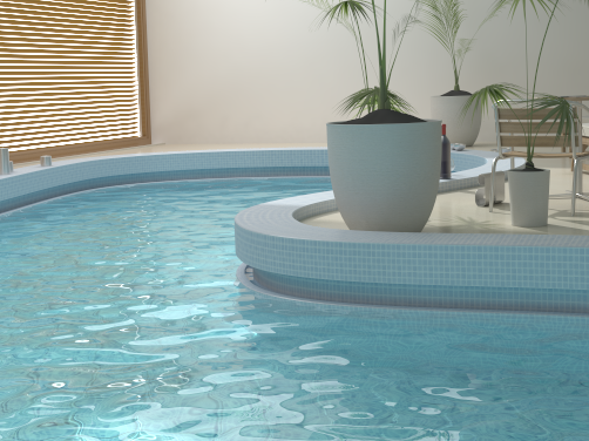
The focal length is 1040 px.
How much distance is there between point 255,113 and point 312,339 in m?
10.7

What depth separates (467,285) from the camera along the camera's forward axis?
5.07 m

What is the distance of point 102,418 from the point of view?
366 centimetres

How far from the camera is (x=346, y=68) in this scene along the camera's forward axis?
572 inches

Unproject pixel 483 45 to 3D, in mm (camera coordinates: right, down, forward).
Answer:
(2539, -2350, 13832)

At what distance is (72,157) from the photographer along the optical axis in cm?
1324

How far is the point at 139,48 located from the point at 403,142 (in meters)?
10.5

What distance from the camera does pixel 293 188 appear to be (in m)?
11.2

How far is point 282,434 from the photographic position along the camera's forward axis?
135 inches

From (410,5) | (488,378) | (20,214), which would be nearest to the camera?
(488,378)

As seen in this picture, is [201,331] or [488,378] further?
[201,331]

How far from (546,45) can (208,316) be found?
31.4 feet

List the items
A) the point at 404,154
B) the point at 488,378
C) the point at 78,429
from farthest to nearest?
the point at 404,154 > the point at 488,378 > the point at 78,429

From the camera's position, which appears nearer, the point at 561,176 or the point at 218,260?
the point at 218,260

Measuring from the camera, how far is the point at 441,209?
7.02m

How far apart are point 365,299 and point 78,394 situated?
73.2 inches

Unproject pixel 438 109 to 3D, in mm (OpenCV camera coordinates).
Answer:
(1802, -1391, 12982)

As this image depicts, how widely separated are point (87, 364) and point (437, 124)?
2.44m

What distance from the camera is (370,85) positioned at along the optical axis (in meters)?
14.4

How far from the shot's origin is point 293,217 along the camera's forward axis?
6.48 m

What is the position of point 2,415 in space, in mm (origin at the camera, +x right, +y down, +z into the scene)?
(-1032, 690, 3725)

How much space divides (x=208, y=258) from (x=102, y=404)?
122 inches

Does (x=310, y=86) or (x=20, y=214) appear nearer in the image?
(x=20, y=214)
